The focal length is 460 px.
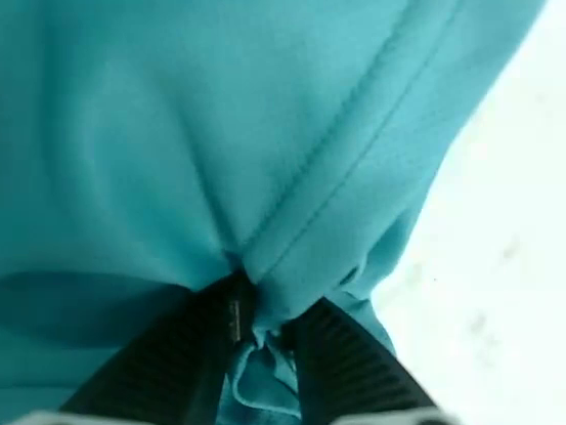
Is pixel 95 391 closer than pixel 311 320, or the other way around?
pixel 95 391

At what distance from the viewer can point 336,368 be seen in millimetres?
94

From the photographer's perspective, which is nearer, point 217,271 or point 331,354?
point 331,354

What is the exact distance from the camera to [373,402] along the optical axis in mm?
85

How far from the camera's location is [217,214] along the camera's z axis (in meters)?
0.126

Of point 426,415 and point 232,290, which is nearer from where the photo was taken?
point 426,415

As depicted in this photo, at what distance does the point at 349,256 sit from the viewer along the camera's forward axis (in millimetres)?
119

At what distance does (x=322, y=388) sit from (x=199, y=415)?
0.025 m

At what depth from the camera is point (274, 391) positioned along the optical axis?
128mm

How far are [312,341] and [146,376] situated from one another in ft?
0.119

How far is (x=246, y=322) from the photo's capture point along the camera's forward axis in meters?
0.122

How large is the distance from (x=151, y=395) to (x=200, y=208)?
0.053 m

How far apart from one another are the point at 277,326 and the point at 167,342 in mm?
31

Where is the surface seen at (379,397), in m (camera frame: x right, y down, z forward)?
(0.018, 0.035, 0.086)

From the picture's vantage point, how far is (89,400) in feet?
0.276

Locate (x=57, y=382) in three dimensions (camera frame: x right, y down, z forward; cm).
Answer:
(-6.8, 5.2, 14.0)

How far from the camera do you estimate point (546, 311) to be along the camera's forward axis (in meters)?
0.128

